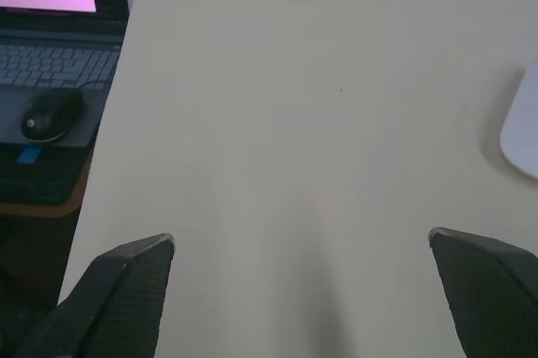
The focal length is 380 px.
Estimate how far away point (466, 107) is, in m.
0.241
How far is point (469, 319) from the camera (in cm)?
8.2
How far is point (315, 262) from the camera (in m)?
0.176
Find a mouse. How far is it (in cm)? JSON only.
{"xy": [54, 110], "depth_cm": 44.8}
